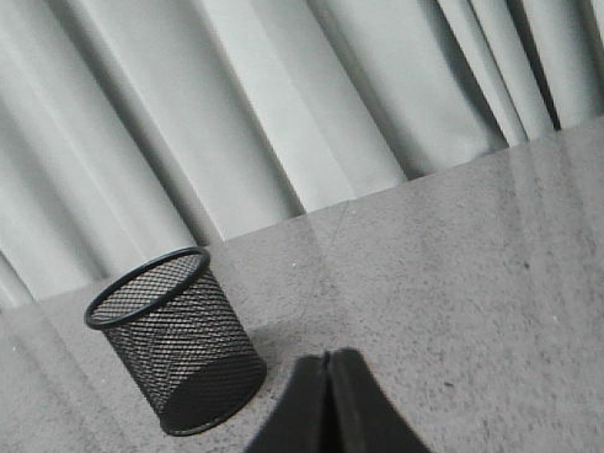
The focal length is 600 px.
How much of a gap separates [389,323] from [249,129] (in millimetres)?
365

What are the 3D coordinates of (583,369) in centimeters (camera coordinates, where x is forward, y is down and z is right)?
(29.8, 7.2, 14.2)

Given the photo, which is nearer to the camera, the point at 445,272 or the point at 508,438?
the point at 508,438

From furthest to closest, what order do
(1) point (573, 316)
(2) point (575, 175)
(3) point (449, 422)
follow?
(2) point (575, 175) > (1) point (573, 316) > (3) point (449, 422)

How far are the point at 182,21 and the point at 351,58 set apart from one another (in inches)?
7.34

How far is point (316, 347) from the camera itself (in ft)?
1.409

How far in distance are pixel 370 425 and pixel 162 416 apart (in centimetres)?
35.3

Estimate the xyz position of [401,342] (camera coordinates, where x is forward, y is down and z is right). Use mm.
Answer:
(390, 76, 65)

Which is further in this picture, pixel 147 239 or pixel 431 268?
pixel 147 239

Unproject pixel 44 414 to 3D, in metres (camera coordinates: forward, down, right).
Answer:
(0.524, 0.159, -0.217)

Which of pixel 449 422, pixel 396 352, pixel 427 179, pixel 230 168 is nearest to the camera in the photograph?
pixel 449 422

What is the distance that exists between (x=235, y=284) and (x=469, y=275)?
0.256 metres

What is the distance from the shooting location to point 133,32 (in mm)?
659

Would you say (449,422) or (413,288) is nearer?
(449,422)

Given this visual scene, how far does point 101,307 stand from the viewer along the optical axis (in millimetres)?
417

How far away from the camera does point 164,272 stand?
448mm

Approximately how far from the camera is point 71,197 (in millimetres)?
818

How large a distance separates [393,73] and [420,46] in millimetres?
41

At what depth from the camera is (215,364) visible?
1.287 ft

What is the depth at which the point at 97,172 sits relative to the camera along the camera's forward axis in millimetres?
741

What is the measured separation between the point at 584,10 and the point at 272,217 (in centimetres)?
39.9

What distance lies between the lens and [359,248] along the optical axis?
0.555m

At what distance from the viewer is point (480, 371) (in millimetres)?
331
